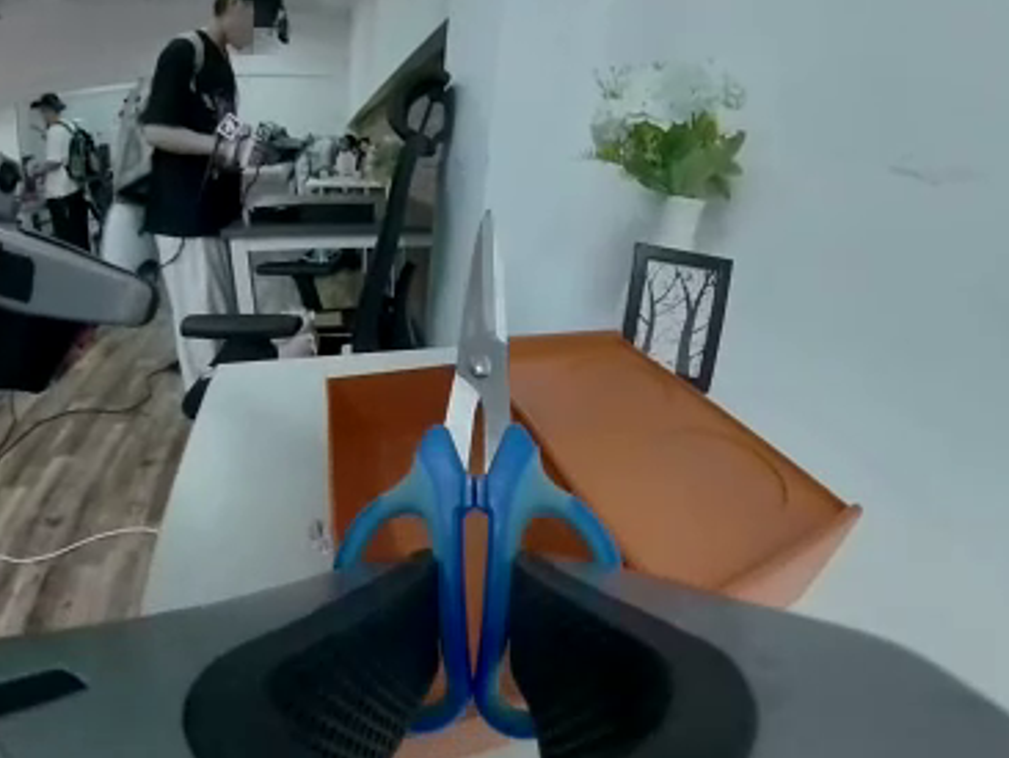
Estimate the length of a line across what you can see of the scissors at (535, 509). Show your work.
Actual size ≈ 6.1 cm
Opposite edges: (418, 457), (615, 544)
Apparent size = √((615 − 418)² + (544 − 457)²) = 215 px
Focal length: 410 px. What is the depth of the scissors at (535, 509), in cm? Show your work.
Distance = focal length × actual size ÷ apparent size = 410 × 6.1 ÷ 215 = 11.6 cm
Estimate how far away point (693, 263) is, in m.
0.43
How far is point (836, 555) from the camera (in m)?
0.23
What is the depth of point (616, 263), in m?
0.70
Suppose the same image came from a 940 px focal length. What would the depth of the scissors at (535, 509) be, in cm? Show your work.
Distance = focal length × actual size ÷ apparent size = 940 × 6.1 ÷ 215 = 26.7 cm
